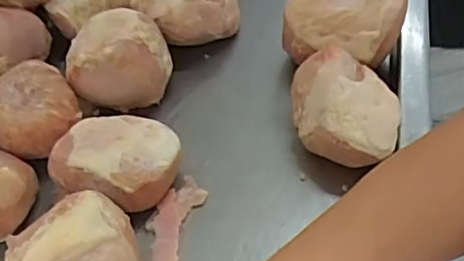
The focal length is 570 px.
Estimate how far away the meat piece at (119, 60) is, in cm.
72.9
